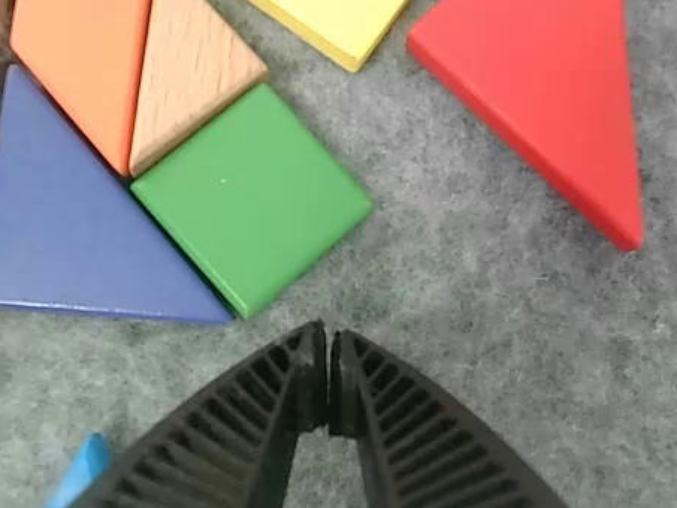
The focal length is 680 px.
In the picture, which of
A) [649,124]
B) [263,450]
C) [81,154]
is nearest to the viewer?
[263,450]

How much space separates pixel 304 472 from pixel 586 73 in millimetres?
104

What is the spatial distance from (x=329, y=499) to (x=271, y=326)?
36 mm

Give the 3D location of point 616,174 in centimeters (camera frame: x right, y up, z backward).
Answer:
(6.0, 1.7, -14.5)

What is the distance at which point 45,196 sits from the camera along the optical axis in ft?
0.424

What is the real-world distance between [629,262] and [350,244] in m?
0.062

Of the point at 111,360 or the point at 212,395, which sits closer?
the point at 212,395

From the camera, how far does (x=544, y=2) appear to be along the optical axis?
0.150 metres

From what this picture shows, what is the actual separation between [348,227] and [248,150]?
1.05 inches

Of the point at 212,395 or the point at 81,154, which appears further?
the point at 81,154

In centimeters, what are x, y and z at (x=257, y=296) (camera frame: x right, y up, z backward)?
(-1.6, -0.8, -13.2)

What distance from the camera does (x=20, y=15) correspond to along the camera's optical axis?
5.48 inches

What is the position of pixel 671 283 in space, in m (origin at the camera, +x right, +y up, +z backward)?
(0.073, -0.006, -0.148)

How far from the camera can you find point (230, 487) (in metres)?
0.090

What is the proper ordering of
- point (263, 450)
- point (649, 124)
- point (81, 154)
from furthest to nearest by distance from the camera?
1. point (649, 124)
2. point (81, 154)
3. point (263, 450)

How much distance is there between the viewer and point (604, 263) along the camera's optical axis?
0.147 m

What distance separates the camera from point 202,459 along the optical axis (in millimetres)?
96

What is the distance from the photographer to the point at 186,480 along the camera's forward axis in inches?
3.53

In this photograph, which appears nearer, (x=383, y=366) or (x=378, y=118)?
(x=383, y=366)

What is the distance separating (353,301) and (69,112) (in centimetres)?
6.8

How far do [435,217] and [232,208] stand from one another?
0.141 feet

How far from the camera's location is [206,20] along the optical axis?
14.4 centimetres

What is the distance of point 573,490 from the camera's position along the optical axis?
14.1 centimetres
